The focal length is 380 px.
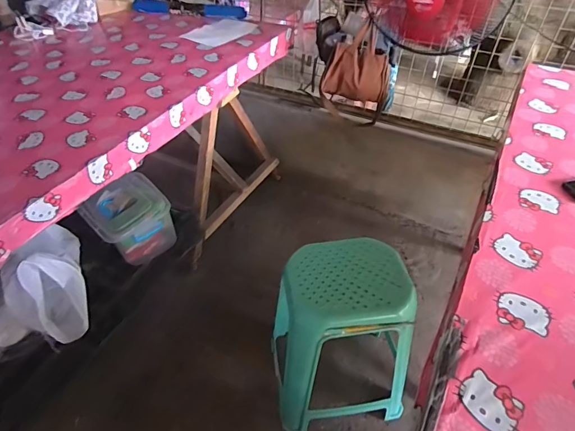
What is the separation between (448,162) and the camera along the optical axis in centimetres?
185.0

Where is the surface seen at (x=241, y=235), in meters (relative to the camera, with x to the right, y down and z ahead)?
(-0.244, 0.109, 2.000)

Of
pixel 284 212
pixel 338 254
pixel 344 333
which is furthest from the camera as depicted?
pixel 284 212

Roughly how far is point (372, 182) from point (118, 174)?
4.322 feet

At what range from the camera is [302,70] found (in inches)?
71.75

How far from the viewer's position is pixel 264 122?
2032 mm

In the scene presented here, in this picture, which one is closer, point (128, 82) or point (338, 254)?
point (338, 254)

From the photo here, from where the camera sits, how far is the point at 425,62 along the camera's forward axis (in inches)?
62.01

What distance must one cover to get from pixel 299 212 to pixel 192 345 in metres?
0.866

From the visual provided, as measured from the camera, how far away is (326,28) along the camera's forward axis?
62.47 inches

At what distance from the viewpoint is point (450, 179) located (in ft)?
6.180

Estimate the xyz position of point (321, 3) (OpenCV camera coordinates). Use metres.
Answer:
(0.142, -0.893, 1.604)

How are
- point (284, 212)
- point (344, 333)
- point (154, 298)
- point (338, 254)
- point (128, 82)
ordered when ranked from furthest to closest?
point (284, 212), point (154, 298), point (128, 82), point (338, 254), point (344, 333)

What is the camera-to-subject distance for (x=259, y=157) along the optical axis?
1946mm

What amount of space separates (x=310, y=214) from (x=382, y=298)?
1.118 metres

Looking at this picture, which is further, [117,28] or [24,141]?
[117,28]

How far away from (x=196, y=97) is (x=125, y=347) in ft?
3.323

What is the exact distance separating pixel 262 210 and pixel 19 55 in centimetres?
126.8

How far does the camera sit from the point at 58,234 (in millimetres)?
1421

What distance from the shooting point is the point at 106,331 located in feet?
4.353

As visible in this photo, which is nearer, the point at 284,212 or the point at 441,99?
the point at 441,99

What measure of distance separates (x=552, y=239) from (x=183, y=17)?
5.833ft

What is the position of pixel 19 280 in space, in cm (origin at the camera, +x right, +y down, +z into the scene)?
(-77.8, 18.9, 107.6)
